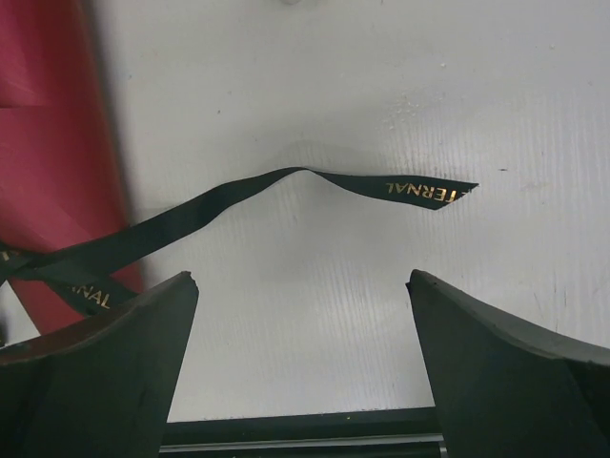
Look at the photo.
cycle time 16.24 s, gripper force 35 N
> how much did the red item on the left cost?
Can't tell, a photo doesn't show what it cost.
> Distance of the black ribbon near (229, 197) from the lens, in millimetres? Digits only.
291
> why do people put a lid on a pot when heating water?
The lid keeps heat and steam in, so the water boils faster.
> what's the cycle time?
The cycle time is 16.24 s.
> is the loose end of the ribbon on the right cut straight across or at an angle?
It's cut at an angle.
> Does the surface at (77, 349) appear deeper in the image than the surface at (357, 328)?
Nope
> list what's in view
A dark ribbon with gold lettering, a red item on the left, a pale surface, and two dark gripper fingers.
